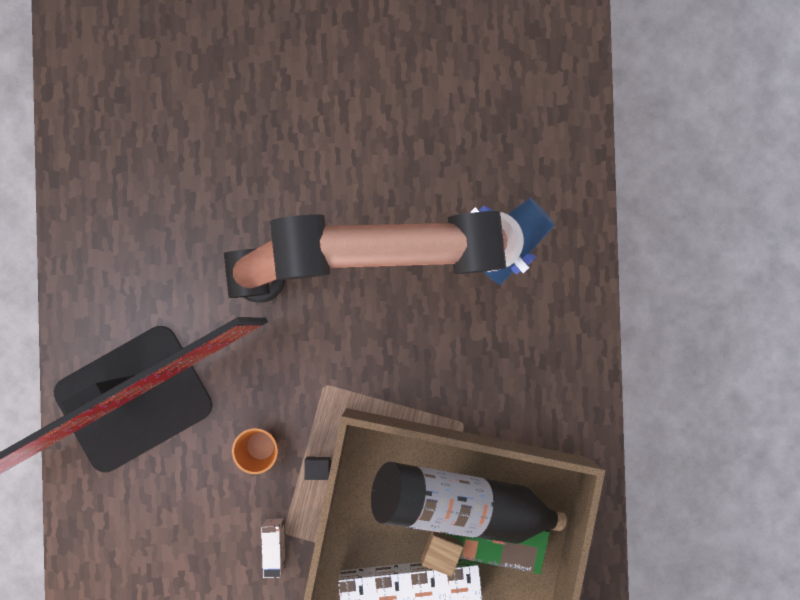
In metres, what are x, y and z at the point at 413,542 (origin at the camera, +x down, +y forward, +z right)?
(0.393, 1.923, 0.022)

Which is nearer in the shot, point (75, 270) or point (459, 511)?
point (459, 511)

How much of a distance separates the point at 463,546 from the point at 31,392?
133.3cm

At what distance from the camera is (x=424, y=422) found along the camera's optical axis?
193.0cm

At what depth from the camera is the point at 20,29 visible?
2.732 m

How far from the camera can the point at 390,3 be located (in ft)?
6.374

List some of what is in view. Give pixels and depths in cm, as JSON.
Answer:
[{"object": "block", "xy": [316, 468], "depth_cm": 188.6}, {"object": "cup", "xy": [254, 451], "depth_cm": 192.5}]

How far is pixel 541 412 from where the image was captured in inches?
76.01

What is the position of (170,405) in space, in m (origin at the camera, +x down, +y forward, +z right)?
(0.171, 1.920, -0.372)

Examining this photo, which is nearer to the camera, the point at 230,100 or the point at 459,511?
the point at 459,511

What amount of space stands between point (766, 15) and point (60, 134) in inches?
65.20

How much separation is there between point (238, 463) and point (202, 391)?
146mm

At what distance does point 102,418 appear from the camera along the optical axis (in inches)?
75.59

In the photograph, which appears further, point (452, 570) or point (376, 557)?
point (376, 557)

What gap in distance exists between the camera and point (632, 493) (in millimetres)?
2714

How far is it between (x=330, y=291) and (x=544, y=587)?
593mm

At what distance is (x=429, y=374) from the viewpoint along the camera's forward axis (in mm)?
1932

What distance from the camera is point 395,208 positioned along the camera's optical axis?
6.354ft
